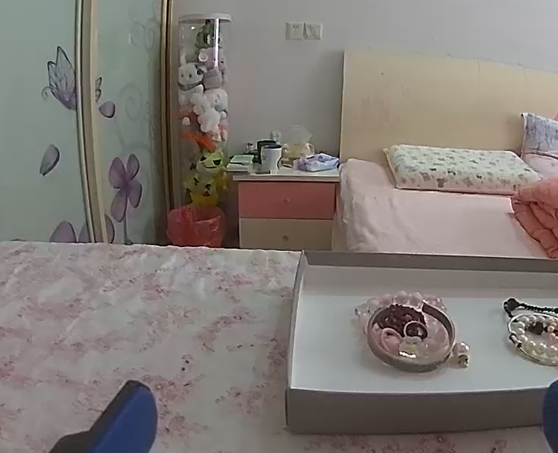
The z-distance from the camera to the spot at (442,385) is 29.9 centimeters.
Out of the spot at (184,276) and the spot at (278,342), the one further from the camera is the spot at (184,276).
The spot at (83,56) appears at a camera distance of 142.5 centimeters.
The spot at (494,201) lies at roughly 173.4 centimeters from the camera.
